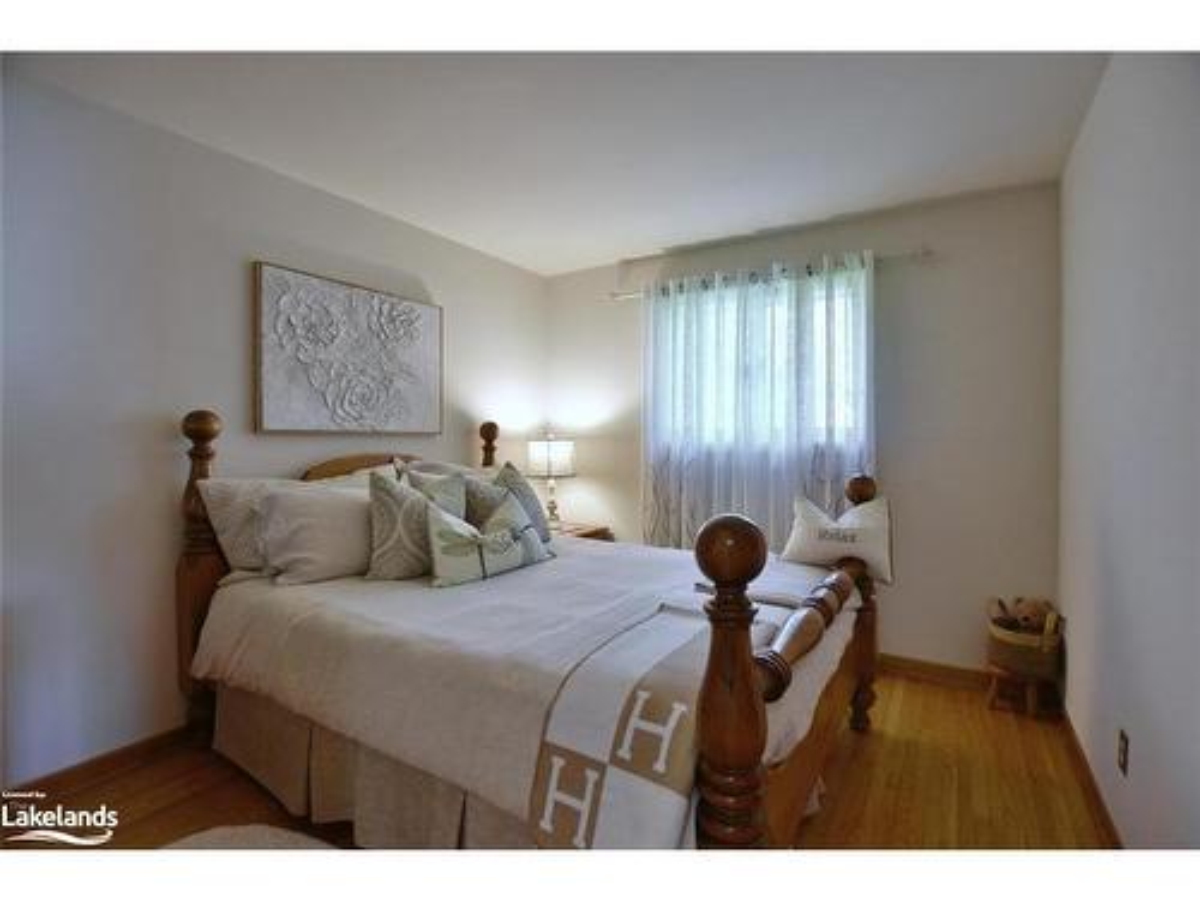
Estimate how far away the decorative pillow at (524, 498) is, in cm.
238.5
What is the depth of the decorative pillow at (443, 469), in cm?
264.6
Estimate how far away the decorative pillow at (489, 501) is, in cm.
224.4
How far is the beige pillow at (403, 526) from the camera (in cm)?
196.9
